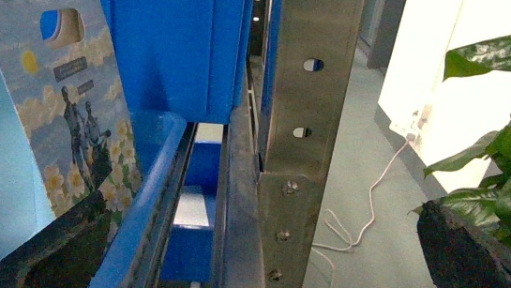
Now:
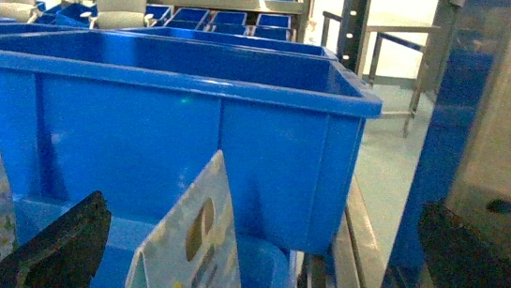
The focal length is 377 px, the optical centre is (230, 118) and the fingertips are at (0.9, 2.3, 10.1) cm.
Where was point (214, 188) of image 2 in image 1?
[82, 6]
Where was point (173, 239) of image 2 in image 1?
[20, 7]
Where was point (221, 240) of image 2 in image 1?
[98, 62]
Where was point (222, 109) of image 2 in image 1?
out of view
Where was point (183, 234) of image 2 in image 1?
[35, 13]
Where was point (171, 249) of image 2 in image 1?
[17, 13]
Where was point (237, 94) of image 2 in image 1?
out of view
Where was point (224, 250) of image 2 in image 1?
[103, 75]
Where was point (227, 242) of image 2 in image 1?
[106, 69]
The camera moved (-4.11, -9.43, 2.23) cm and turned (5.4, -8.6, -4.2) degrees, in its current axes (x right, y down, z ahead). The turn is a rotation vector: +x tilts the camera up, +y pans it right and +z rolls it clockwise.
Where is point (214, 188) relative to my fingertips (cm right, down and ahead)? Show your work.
Match in image 1: (82, 6)
Lens distortion: small
With the camera's turn undone = (82, 6) rotated by (-5.4, 8.6, 4.2) degrees = (153, 40)
Shift in y = 40 - 188 = -148 px
Pixels from centre = 40 - 118 = -78 px
Depth = (focal length · move down - pixels from centre · move ahead) / shift = (377 · (-9.43) - (-78) · 2.23) / (-148) = (-3555.11 - (-173.94)) / (-148) = -3381.17 / (-148) = 22.8 cm
Right of the camera = (x - centre x) · depth / focal length = (214 - 230) · 22.8 / 377 = -1.0 cm
Down from the camera = (y - centre y) · depth / focal length = (188 - 118) · 22.8 / 377 = 4.2 cm
Offset = (right, down, depth) - fingertips = (-1.0, 4.2, 22.8) - (0.9, 2.3, 10.1) = (-1.9, 1.9, 12.7) cm
Would closing now pinch that exact spot? no
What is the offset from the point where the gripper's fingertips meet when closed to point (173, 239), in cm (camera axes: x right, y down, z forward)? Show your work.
Match in image 1: (20, 7)
Lens distortion: small
With the camera's turn undone = (20, 7) rotated by (-5.4, 8.6, 4.2) degrees = (99, 39)
Shift in y = 39 - 239 = -200 px
Pixels from centre = 39 - 118 = -79 px
Depth = (focal length · move down - pixels from centre · move ahead) / shift = (377 · (-9.43) - (-79) · 2.23) / (-200) = (-3555.11 - (-176.17)) / (-200) = -3378.94 / (-200) = 16.9 cm
Right of the camera = (x - centre x) · depth / focal length = (173 - 230) · 16.9 / 377 = -2.6 cm
Down from the camera = (y - centre y) · depth / focal length = (239 - 118) · 16.9 / 377 = 5.4 cm
Offset = (right, down, depth) - fingertips = (-2.6, 5.4, 16.9) - (0.9, 2.3, 10.1) = (-3.5, 3.1, 6.8) cm
Would closing now pinch that exact spot? no
